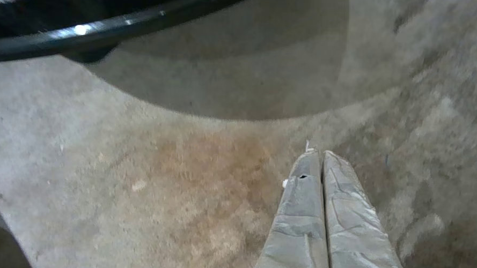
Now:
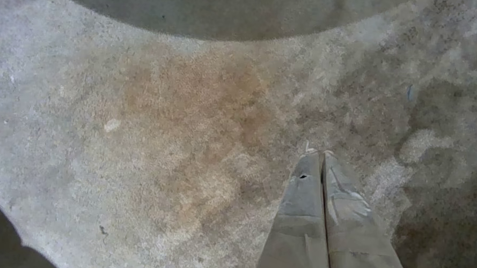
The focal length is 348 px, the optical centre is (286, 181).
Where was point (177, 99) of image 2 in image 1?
[196, 165]
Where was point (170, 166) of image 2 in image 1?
[185, 221]
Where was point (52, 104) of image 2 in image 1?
[91, 168]
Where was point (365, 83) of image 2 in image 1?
[351, 154]
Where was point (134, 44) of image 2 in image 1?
[165, 122]
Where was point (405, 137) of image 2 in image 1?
[386, 197]
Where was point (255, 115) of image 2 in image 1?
[260, 178]
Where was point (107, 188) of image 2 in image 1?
[127, 240]
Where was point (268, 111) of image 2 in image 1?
[271, 175]
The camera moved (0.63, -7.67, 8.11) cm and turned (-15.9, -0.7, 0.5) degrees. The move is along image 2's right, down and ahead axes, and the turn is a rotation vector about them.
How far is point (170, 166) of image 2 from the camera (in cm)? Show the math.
In image 1: (185, 221)
Lens distortion: small
Without the rotation = (185, 221) rotated by (15.9, 0.7, -0.5) degrees = (189, 125)
Disparity in y = 125 − 166 = -41 px
Pixels from centre = 125 − 181 = -56 px
Depth = (focal length × move down − pixels from centre × move ahead) ÷ disparity = (348 × (-7.67) − (-56) × 8.11) ÷ (-41) = (-2669.16 − (-454.16)) ÷ (-41) = -2215 ÷ (-41) = 54.0 cm
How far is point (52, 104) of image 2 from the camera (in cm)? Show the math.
In image 1: (91, 168)
Lens distortion: small
Without the rotation = (91, 168) rotated by (15.9, 0.7, -0.5) degrees = (86, 70)
Disparity in x = 86 − 52 = 34 px
Pixels from centre = 86 − 286 = -200 px
Depth = (focal length × move right − pixels from centre × move ahead) ÷ disparity = (348 × 0.63 − (-200) × 8.11) ÷ 34 = (219.24 − (-1622)) ÷ 34 = 1841.24 ÷ 34 = 54.2 cm
